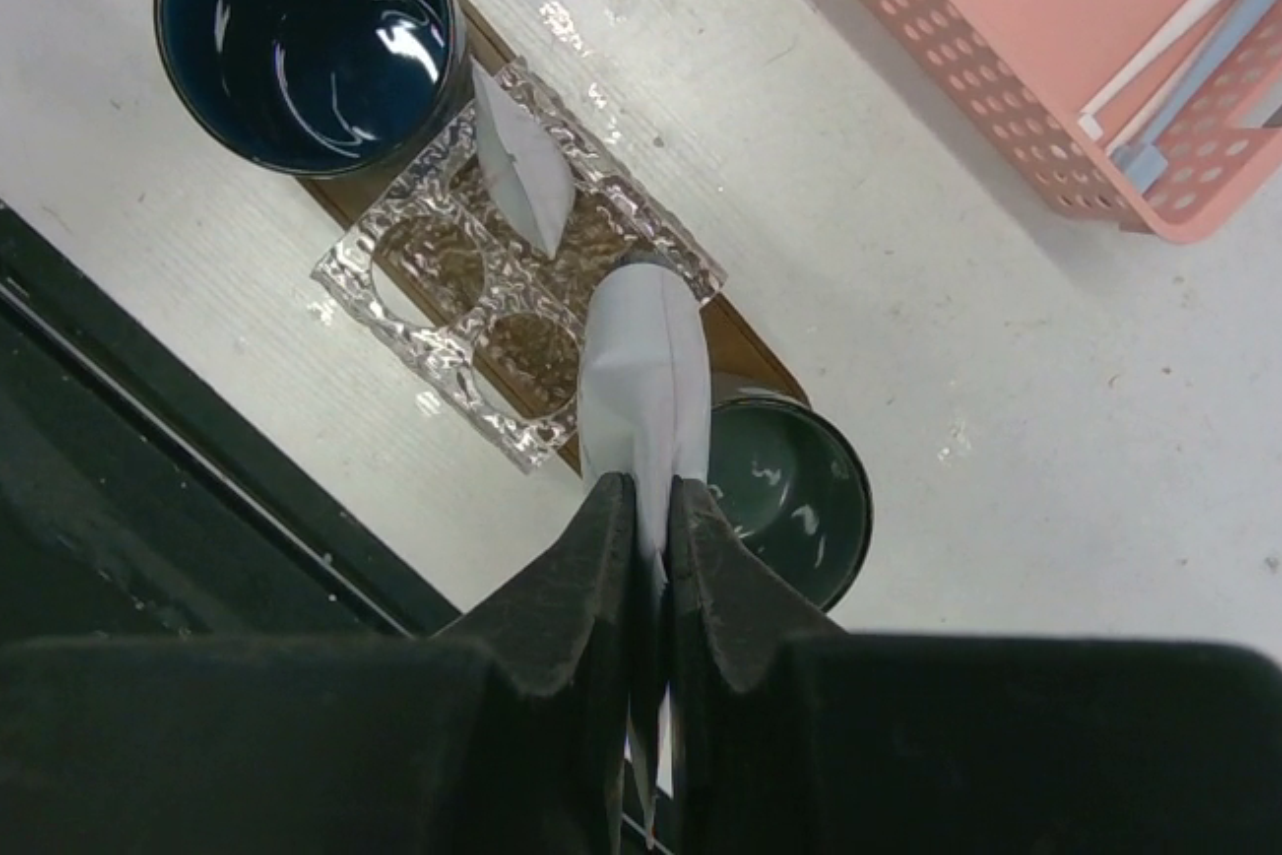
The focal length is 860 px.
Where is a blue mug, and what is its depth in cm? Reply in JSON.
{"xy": [308, 18], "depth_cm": 32.8}
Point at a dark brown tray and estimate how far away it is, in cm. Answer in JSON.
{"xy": [743, 357], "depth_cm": 38.4}
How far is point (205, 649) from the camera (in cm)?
3.3
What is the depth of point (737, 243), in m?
0.398
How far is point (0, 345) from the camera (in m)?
0.371
